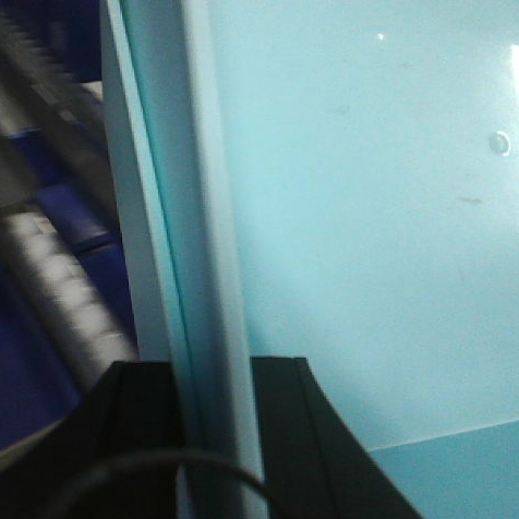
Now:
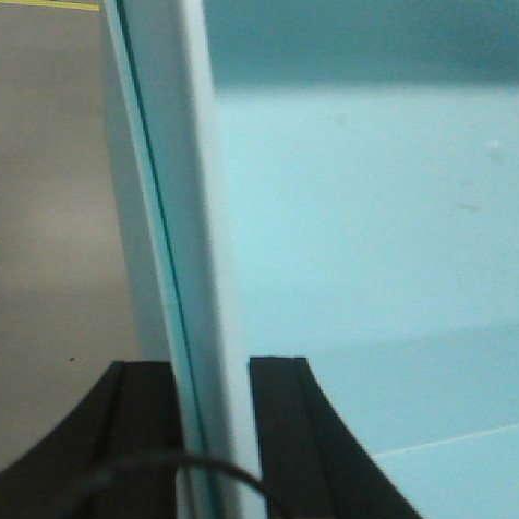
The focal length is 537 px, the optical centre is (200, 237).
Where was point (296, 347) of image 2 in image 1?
[295, 345]
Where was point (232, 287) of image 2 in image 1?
[234, 281]
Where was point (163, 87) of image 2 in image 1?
[164, 84]
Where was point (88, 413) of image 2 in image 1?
on the gripper
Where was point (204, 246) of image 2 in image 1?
[206, 241]
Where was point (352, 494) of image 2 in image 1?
on the gripper
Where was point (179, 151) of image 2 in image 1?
[181, 147]
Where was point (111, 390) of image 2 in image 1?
on the gripper
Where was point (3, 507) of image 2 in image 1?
on the gripper
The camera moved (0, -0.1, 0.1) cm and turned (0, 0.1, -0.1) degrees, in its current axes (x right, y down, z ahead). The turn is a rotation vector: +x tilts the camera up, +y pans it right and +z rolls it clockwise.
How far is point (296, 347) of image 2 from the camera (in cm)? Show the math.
Same point in image 1: (295, 345)
Lens distortion: small
Corrected for the turn = (295, 345) rotated by (0, -0.1, 0.1) degrees = (294, 345)
Disparity in x = 294 − 296 = -2 px, too small to triangulate
Estimated depth ≈ 19.1 cm
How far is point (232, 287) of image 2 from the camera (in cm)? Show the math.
Same point in image 1: (234, 281)
Lens distortion: small
Corrected for the turn = (234, 281) rotated by (0, -0.1, 0.1) degrees = (233, 281)
Disparity in y = 281 − 287 = -6 px, too small to triangulate
Estimated depth ≈ 9.2 cm
